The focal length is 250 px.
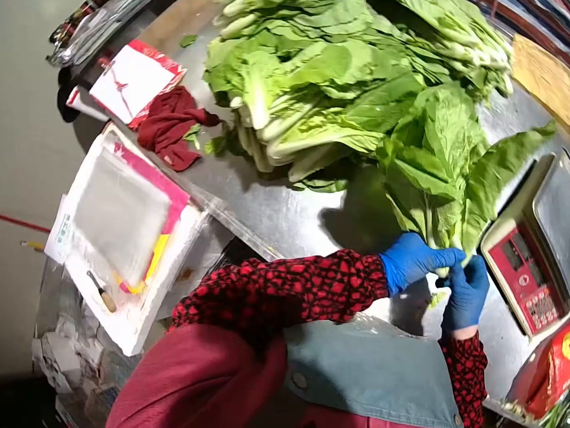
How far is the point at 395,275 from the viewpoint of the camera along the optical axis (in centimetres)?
27.4

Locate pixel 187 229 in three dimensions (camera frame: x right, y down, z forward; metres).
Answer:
(-0.212, 0.033, 0.515)

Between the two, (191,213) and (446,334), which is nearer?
(446,334)

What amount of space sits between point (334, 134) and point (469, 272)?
28.4cm

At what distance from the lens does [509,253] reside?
1.136ft

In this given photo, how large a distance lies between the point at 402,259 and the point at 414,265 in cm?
1.7

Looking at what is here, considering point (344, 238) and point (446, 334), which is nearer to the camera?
point (446, 334)

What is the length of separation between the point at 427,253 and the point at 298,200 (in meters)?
0.286

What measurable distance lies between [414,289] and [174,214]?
0.537 metres

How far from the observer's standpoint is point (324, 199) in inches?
19.26

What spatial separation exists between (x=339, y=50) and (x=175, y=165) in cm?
46.4

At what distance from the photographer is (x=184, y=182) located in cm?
56.4

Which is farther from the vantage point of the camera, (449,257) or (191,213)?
(191,213)

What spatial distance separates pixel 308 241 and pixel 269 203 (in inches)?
4.45

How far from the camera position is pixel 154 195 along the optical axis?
1.785 ft

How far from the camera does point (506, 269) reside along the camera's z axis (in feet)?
1.160

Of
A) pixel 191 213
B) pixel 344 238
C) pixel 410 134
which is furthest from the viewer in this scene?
pixel 344 238

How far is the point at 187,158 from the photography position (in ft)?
1.859

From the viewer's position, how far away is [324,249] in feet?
1.558

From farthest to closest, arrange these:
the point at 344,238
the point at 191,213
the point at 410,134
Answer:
the point at 344,238 → the point at 191,213 → the point at 410,134

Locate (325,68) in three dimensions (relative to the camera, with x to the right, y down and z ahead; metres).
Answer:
(0.054, -0.202, 0.303)

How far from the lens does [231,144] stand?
55.4 centimetres

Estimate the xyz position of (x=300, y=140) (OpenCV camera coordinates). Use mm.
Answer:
(23, -113, 370)
